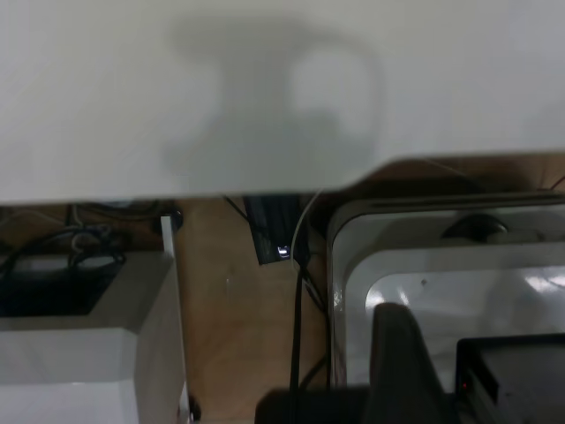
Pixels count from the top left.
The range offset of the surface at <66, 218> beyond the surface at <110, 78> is 0.388 m.
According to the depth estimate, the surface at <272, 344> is 0.838 m from the camera.
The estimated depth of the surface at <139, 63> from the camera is 0.410 m.
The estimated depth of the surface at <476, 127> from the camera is 0.430 m.
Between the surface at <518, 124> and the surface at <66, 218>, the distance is 0.633 m.
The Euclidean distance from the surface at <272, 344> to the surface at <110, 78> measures 0.533 m.
